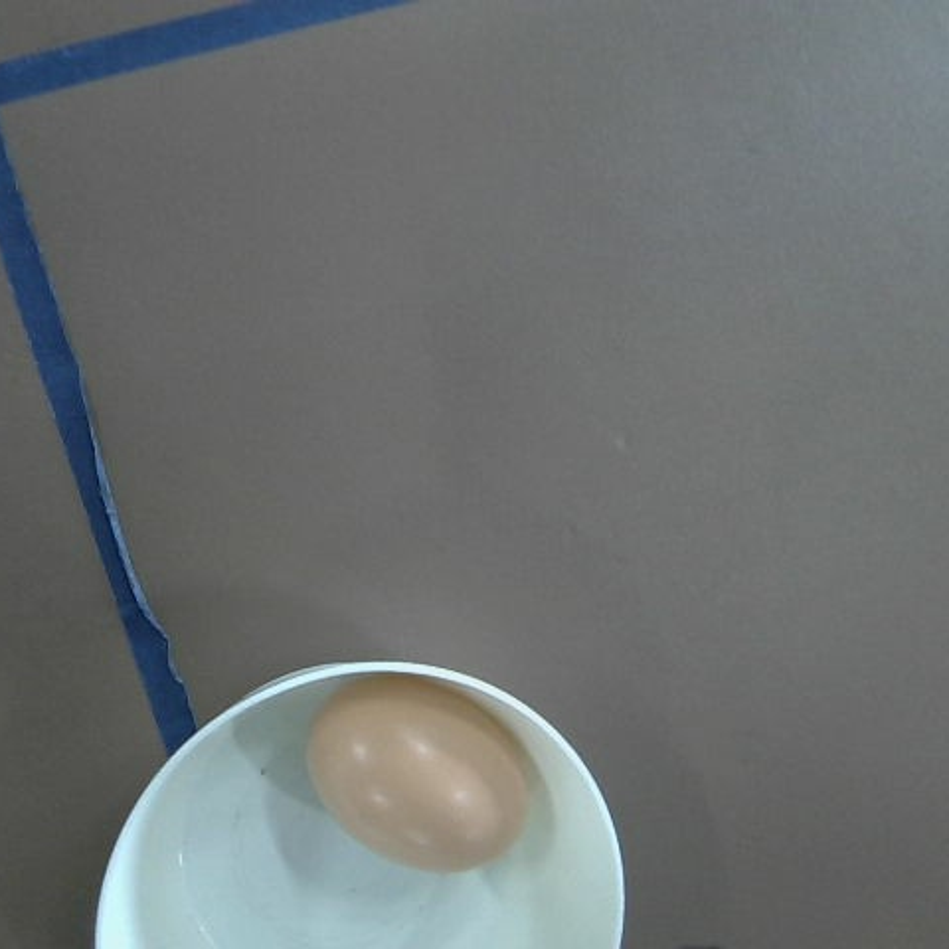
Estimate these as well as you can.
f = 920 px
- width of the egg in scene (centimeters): 5.4
